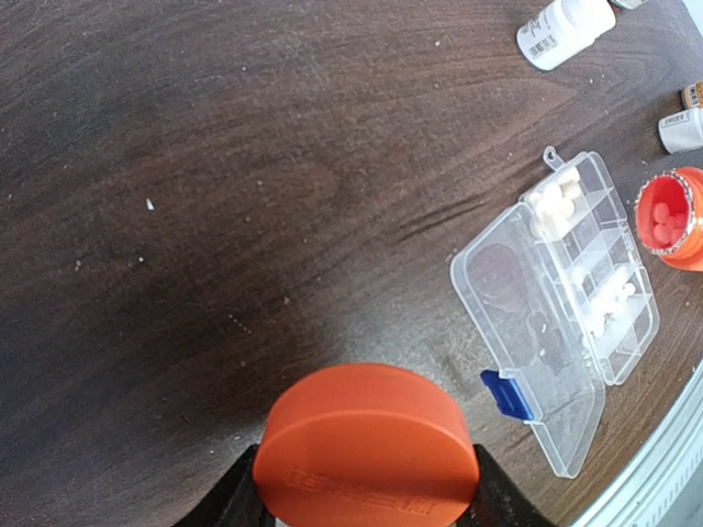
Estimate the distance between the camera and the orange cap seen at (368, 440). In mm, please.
67
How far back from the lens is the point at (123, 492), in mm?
118
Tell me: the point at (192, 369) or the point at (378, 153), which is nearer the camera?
point at (192, 369)
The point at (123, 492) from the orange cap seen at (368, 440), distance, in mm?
131
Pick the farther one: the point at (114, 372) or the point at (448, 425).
point at (114, 372)
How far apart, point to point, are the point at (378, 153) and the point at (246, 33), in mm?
85
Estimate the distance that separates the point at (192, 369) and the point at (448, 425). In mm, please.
103
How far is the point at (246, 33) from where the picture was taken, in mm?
139
